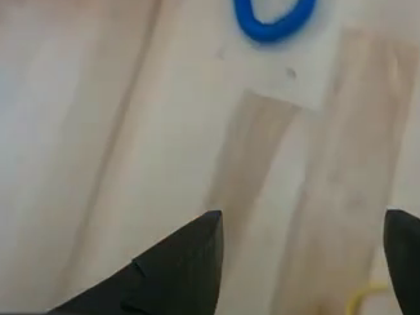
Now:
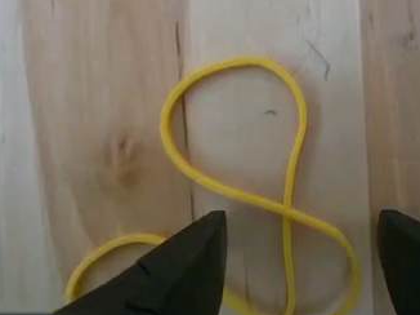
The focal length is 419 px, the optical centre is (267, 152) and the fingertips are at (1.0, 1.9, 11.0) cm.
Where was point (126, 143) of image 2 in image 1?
[323, 307]
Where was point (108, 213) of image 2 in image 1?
out of view
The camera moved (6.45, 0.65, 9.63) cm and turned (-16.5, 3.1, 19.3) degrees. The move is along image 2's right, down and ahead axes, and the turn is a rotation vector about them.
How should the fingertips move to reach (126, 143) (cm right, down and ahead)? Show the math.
Same point in image 1: (323, 307)
Lens distortion: small
Corrected for the turn = (323, 307) rotated by (16.5, -3.1, -19.3) degrees = (324, 160)
Parallax in x = 324 − 126 = 198 px
Pixels from centre = 324 − 267 = 57 px
Depth = (focal length × move right − pixels from centre × move ahead) / parallax = (419 × 6.45 − 57 × 9.63) / 198 = (2702.55 − 548.91) / 198 = 2153.64 / 198 = 10.9 cm
Right of the camera = (x − centre x) × depth / focal length = (126 − 267) × 10.9 / 419 = -3.7 cm
Down from the camera = (y − centre y) × depth / focal length = (143 − 152) × 10.9 / 419 = -0.2 cm
From the fingertips = (right, down, depth) − fingertips = (-3.7, -0.2, 10.9) − (1.0, 1.9, 11.0) = (-4.7, -2.1, -0.1) cm
Is that point where the fingertips would close? no
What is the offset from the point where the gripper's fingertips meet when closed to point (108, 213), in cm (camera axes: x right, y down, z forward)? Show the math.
Same point in image 1: out of view, so can't triangulate
Depth ≈ 10.9 cm
Right of the camera = (x − centre x) × depth / focal length = (108 − 267) × 10.9 / 419 = -4.1 cm
Down from the camera = (y − centre y) × depth / focal length = (213 − 152) × 10.9 / 419 = 1.6 cm
From the fingertips = (right, down, depth) − fingertips = (-4.1, 1.6, 10.9) − (1.0, 1.9, 11.0) = (-5.1, -0.3, -0.1) cm
Is that point where the fingertips would close? no
